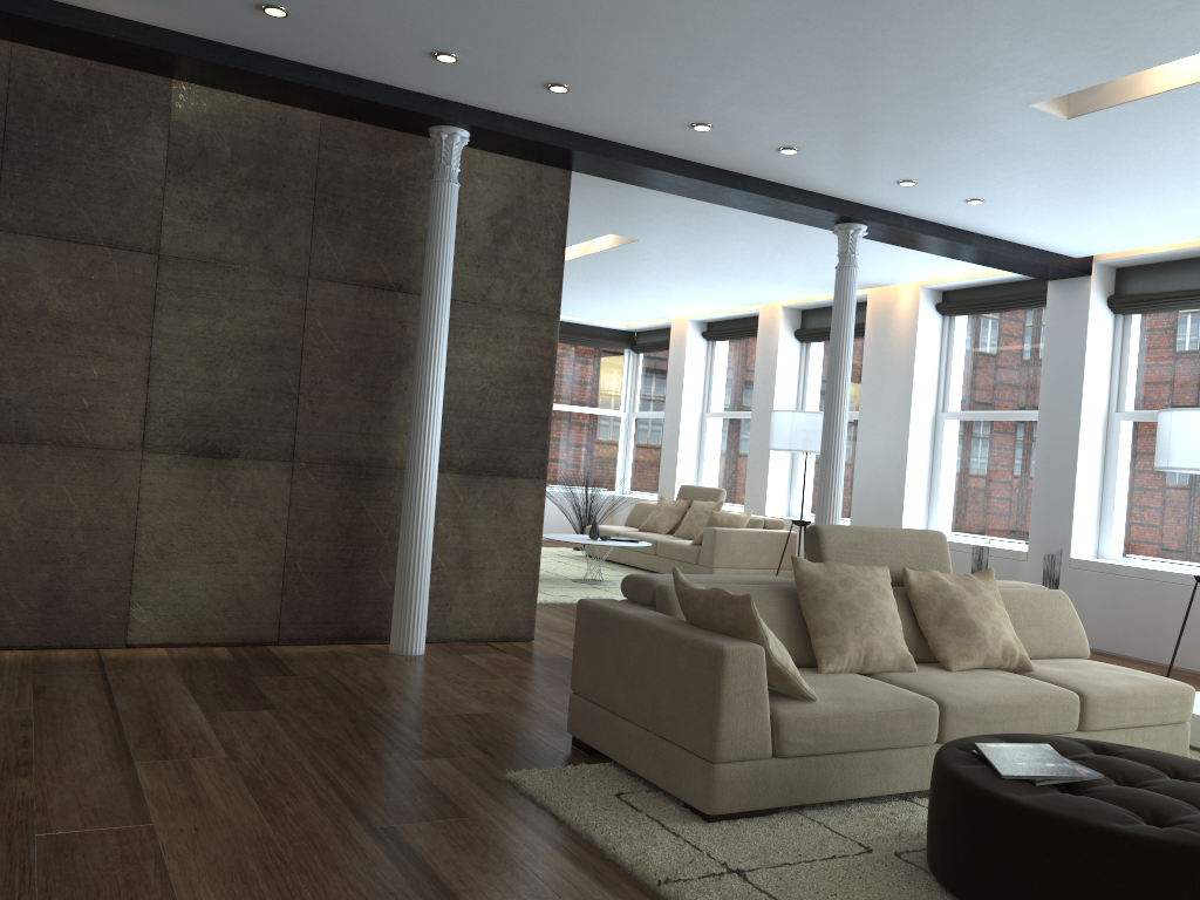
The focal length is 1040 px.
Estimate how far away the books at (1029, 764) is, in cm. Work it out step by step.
Edges: (975, 743), (1082, 778)
True size ≈ 32.6 cm
Size in pixels = sqrt((1082 - 975)^2 + (778 - 743)^2) = 113 px
Depth = focal length * true size / size in pixels = 1040 * 32.6 / 113 = 300.0 cm
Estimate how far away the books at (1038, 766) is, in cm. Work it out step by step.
Edges: (973, 750), (1104, 778)
True size ≈ 38.5 cm
Size in pixels = sqrt((1104 - 973)^2 + (778 - 750)^2) = 134 px
Depth = focal length * true size / size in pixels = 1040 * 38.5 / 134 = 298.8 cm
